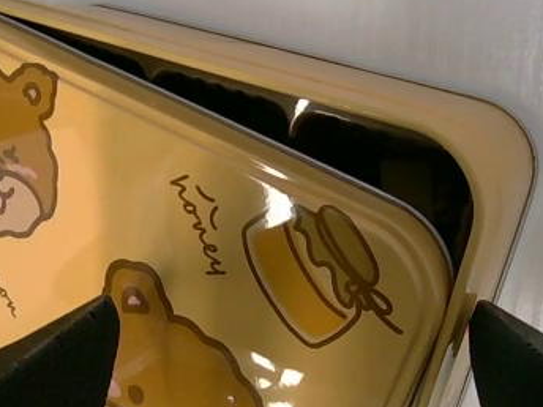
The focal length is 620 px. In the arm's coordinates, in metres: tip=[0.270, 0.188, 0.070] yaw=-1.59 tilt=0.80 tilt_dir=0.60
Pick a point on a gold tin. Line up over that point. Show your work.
Gold tin: at (280, 291)
Spot straight below the gripper: (290, 318)
Offset right in the image ≈ 0.005 m
Offset up in the image ≈ 0.010 m
Image right, in the arm's axes = (cos(yaw), sin(yaw)) = (cos(-1.59), sin(-1.59)) = (-0.019, -1.000)
Image up, in the arm's axes = (-sin(yaw), cos(yaw)) = (1.000, -0.019)
Move = offset right × image right + offset up × image up = 0.005 × (-0.019, -1.000) + 0.010 × (1.000, -0.019) = (0.010, -0.005) m
Goal = tip + move = (0.270, 0.188) + (0.010, -0.005) = (0.280, 0.183) m
Distance to move = √(0.010² + (-0.005)²) = 0.011 m
Already lined up (within 0.02 m)? 0.011 < 0.02, so yes
